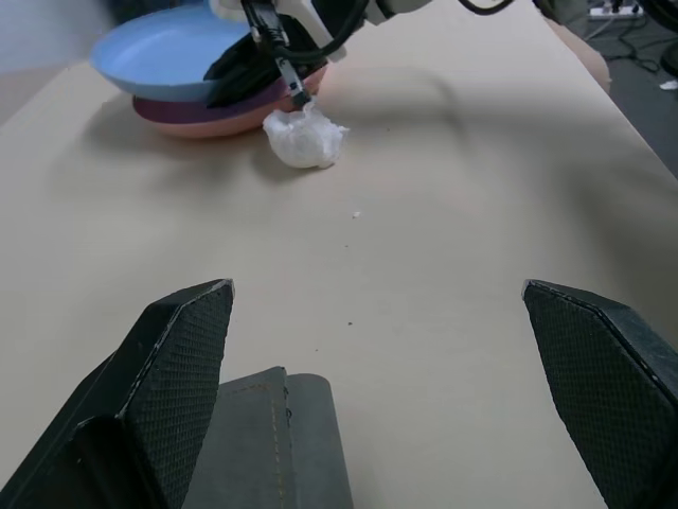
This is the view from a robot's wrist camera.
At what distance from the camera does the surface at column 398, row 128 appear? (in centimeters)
Around 33 cm.
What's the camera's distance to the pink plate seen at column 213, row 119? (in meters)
Around 0.34 m.
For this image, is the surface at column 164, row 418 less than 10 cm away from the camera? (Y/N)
Y.
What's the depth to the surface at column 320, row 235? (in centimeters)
Around 26 cm.
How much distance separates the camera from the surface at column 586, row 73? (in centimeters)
Around 35 cm.
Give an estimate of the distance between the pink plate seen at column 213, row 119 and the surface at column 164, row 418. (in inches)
Around 12 in.
